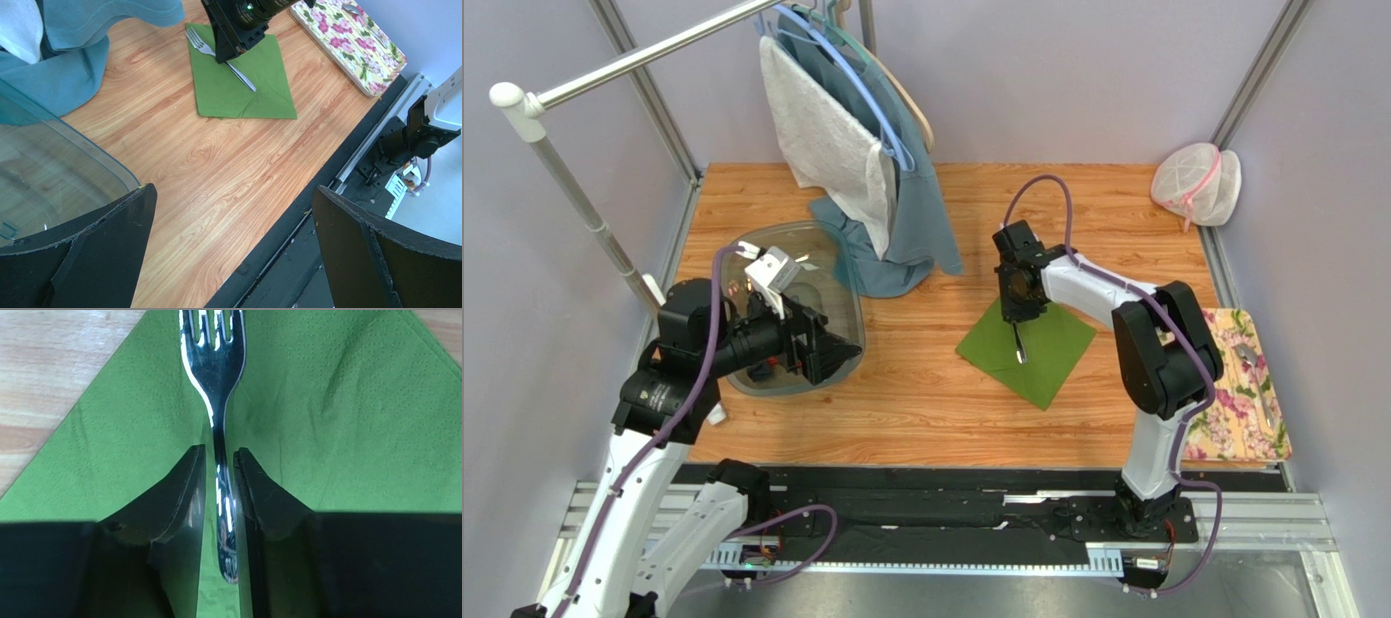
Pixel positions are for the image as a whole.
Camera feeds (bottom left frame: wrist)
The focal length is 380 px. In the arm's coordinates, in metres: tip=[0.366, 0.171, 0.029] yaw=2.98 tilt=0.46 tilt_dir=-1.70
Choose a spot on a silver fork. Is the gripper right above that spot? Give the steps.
Silver fork: at (212, 361)
Where the gripper would land: (217, 456)
Offset right in the image ≈ -0.001 m
Offset up in the image ≈ 0.038 m
Image right, in the arm's axes = (cos(yaw), sin(yaw)) = (cos(2.98), sin(2.98)) = (-0.987, 0.161)
Image up, in the arm's axes = (-sin(yaw), cos(yaw)) = (-0.161, -0.987)
Move = offset right × image right + offset up × image up = -0.001 × (-0.987, 0.161) + 0.038 × (-0.161, -0.987) = (-0.005, -0.038) m
New position = tip + move = (0.366, 0.171) + (-0.005, -0.038) = (0.361, 0.133) m
Length of the move = √((-0.005)² + (-0.038)²) = 0.038 m
Lined up (within 0.02 m)? 0.038 ≥ 0.02, so no
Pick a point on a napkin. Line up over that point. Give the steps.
Napkin: at (351, 396)
Where the gripper would land: (217, 456)
Offset right in the image ≈ 0.052 m
Offset up in the image ≈ 0.022 m
Image right, in the arm's axes = (cos(yaw), sin(yaw)) = (cos(2.98), sin(2.98)) = (-0.987, 0.161)
Image up, in the arm's axes = (-sin(yaw), cos(yaw)) = (-0.161, -0.987)
Move = offset right × image right + offset up × image up = 0.052 × (-0.987, 0.161) + 0.022 × (-0.161, -0.987) = (-0.055, -0.013) m
New position = tip + move = (0.366, 0.171) + (-0.055, -0.013) = (0.311, 0.158) m
Length of the move = √((-0.055)² + (-0.013)²) = 0.057 m
Lined up already (within 0.02 m)? 0.057 ≥ 0.02, so no
